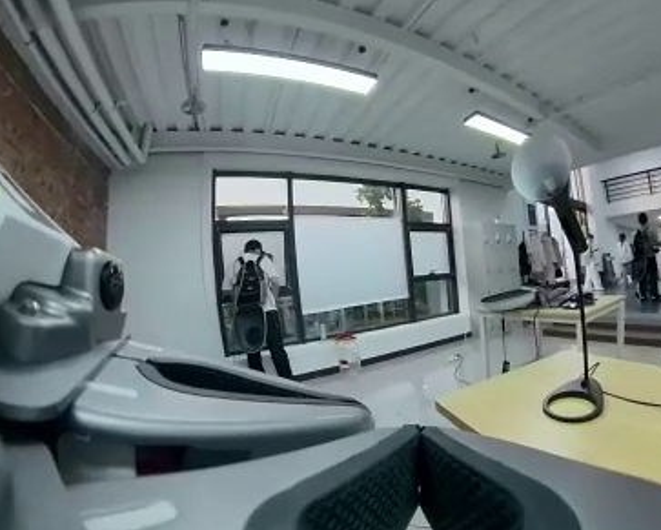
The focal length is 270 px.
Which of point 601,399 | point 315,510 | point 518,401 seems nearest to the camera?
point 315,510

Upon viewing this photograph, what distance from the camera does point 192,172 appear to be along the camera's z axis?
339.4cm

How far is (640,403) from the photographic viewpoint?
301mm

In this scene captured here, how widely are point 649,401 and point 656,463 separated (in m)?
0.227

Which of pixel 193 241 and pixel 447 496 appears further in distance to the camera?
pixel 193 241

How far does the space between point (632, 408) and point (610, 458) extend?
0.189 meters

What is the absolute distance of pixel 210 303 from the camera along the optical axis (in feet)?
10.943

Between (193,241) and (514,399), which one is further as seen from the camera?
(193,241)

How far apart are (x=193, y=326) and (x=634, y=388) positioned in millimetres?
3708

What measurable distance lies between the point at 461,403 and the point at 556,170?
0.626m

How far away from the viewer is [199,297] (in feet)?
10.831

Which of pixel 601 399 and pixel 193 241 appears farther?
pixel 193 241

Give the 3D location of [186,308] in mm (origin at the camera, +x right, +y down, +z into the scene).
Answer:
(-1680, 468, 3243)

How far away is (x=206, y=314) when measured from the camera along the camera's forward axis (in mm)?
3307

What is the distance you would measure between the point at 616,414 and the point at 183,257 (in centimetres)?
377.3

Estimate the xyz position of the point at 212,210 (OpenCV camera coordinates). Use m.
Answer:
(-1.452, -0.663, 3.488)

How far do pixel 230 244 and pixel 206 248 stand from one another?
302 millimetres

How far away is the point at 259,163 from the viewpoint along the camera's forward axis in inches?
144.71

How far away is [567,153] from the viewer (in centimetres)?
44.5

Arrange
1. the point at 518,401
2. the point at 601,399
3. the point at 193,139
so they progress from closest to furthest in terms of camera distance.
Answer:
the point at 601,399, the point at 518,401, the point at 193,139

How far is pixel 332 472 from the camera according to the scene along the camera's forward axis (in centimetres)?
6.9

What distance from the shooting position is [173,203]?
10.838 ft

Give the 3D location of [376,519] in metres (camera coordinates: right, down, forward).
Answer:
(0.009, 0.083, 0.070)
